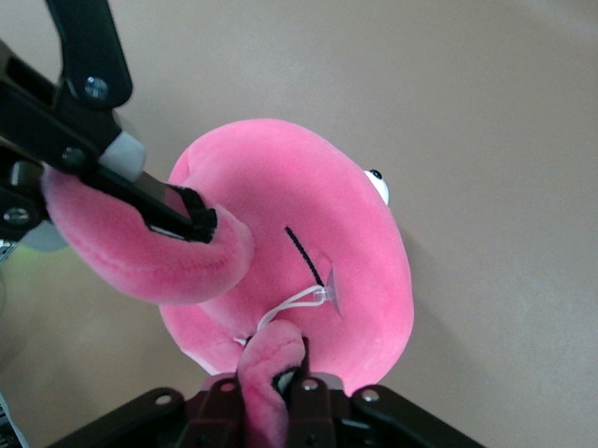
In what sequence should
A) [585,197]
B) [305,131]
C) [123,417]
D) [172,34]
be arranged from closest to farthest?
1. [123,417]
2. [305,131]
3. [585,197]
4. [172,34]

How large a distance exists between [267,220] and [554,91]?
1.598 feet

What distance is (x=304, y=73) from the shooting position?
56.0 cm

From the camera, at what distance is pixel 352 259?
6.51 inches

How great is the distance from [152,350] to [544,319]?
1.884ft

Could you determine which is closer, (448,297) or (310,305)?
(310,305)

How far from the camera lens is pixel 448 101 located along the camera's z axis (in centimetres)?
49.8

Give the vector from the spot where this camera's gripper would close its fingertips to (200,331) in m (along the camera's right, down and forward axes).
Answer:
(-0.037, -0.009, 0.008)

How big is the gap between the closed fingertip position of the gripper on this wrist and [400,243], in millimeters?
79

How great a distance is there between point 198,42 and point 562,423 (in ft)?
2.504

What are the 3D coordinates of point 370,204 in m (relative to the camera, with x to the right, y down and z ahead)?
(0.033, -0.010, 0.171)

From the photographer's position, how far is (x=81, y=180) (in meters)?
0.117

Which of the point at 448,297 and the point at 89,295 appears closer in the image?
the point at 448,297

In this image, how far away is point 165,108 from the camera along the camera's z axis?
0.623m

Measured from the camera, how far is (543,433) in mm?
437

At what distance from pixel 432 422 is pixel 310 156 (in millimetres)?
119

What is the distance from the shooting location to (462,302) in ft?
1.557

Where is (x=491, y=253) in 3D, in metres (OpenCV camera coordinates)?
(0.249, 0.036, 0.469)

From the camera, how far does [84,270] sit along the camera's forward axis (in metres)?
0.641

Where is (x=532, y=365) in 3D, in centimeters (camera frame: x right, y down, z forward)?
(28.8, 17.5, 44.6)

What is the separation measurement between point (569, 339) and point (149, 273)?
51.0 cm

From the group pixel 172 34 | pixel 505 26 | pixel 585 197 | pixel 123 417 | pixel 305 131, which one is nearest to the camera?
pixel 123 417

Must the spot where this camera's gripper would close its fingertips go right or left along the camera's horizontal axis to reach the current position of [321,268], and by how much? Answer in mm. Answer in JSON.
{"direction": "right", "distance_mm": 20}

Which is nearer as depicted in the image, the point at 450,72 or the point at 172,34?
the point at 450,72

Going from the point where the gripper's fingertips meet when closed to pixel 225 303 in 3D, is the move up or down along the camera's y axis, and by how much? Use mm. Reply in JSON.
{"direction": "up", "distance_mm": 25}

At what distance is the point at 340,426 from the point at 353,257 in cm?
7.6

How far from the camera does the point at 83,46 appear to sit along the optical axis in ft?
0.327
